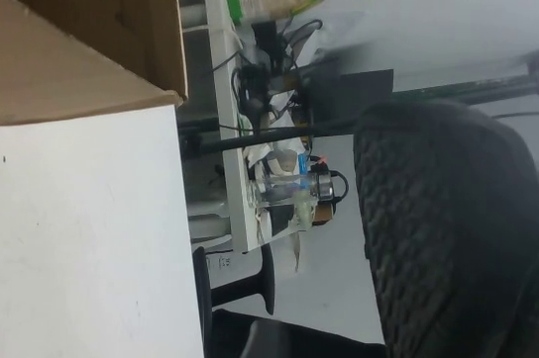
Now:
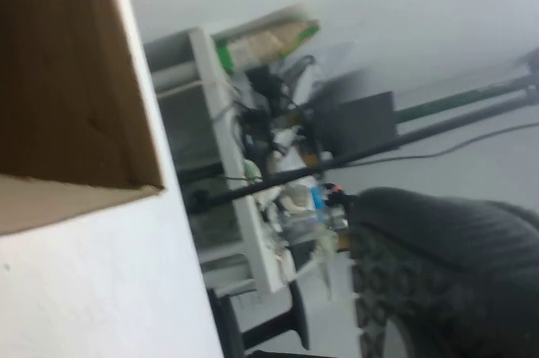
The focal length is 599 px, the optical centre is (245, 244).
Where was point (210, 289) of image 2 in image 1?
hidden
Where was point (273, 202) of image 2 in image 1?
[261, 161]
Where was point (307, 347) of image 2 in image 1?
[271, 311]
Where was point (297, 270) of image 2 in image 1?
[273, 234]
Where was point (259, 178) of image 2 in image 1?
[250, 131]
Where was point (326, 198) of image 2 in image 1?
[309, 169]
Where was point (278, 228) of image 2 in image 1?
[262, 188]
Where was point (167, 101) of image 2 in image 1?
hidden
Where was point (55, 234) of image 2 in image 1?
[55, 139]
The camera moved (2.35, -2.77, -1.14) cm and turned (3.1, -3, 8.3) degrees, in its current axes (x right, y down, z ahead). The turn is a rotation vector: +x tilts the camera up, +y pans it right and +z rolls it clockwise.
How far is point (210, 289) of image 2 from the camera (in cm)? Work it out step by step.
Match in image 1: hidden, so can't triangulate
Depth by eye ≈ 135.4 cm
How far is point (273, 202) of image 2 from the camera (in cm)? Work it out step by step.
Match in image 1: (261, 161)
Lens distortion: small
With the camera's turn undone = (261, 161) rotated by (-3.1, 3, -8.3) degrees = (282, 190)
Shift in y = 190 − 202 = -12 px
Pixels from centre = 190 − 244 = -54 px
Depth = (focal length × move down − pixels from centre × move ahead) / shift = (599 × (-2.77) − (-54) × (-1.14)) / (-12) = (-1659.23 − 61.56) / (-12) = -1720.79 / (-12) = 143.4 cm
